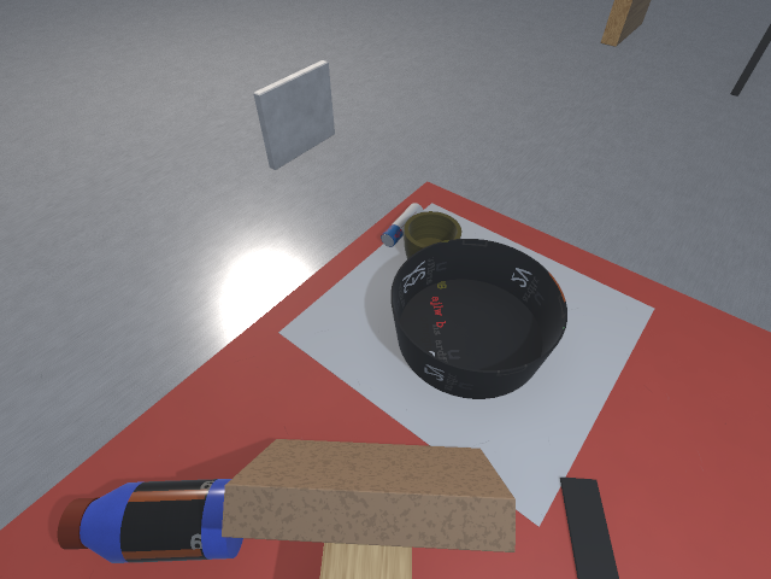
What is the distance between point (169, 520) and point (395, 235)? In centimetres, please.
Approx. 33.2 centimetres.
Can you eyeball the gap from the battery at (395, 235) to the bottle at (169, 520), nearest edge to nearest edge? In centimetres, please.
Approx. 28.2 centimetres.
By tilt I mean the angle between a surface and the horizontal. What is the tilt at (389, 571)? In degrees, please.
Approx. 0 deg.
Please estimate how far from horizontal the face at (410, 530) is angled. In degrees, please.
Approx. 37 deg.
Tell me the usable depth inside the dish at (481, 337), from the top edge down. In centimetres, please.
Approx. 4.9 centimetres.
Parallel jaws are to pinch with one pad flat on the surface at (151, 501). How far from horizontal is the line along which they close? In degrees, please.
Approx. 78 deg.
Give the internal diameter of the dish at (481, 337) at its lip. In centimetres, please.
Approx. 14.6 centimetres.
